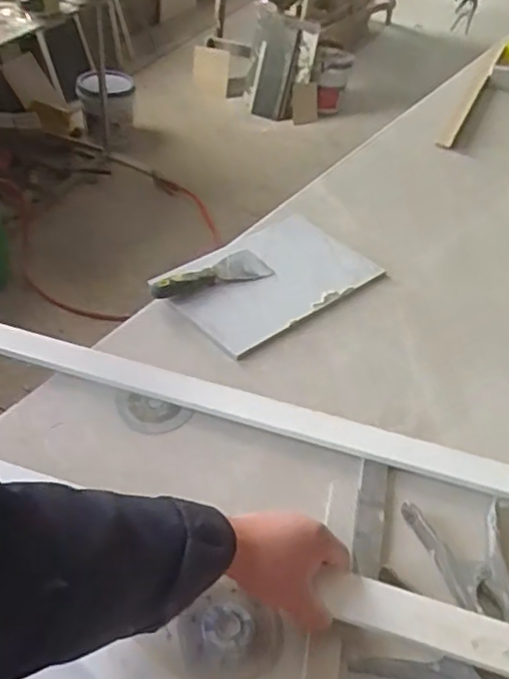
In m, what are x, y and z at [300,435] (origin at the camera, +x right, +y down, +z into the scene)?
(0.055, 0.117, 0.786)

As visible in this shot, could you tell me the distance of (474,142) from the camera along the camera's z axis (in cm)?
141.6

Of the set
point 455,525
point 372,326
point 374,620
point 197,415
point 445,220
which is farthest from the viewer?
point 445,220

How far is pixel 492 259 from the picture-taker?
1087 mm

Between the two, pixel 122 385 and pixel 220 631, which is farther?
pixel 122 385

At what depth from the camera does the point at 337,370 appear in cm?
85.4

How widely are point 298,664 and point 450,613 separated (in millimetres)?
145

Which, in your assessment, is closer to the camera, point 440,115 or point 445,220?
point 445,220

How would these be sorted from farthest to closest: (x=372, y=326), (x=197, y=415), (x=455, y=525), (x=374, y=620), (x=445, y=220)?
(x=445, y=220) > (x=372, y=326) > (x=197, y=415) > (x=455, y=525) > (x=374, y=620)

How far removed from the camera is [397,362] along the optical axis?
2.952ft

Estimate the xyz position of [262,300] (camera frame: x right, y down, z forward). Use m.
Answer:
(0.011, -0.058, 0.961)

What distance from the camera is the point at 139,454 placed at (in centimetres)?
76.3

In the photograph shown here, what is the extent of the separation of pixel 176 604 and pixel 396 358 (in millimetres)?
516

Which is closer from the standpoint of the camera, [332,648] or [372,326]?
[332,648]

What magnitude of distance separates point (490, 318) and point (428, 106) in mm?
693

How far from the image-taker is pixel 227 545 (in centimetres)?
52.6

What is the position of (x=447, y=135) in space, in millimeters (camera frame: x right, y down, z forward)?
(415, -438, 1405)

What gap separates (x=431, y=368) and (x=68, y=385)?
494 mm

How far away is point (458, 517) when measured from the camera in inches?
27.58

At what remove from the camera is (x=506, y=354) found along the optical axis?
0.937 metres

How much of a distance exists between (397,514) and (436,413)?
202mm

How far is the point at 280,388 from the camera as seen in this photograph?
0.838 metres

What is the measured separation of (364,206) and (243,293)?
0.362 m
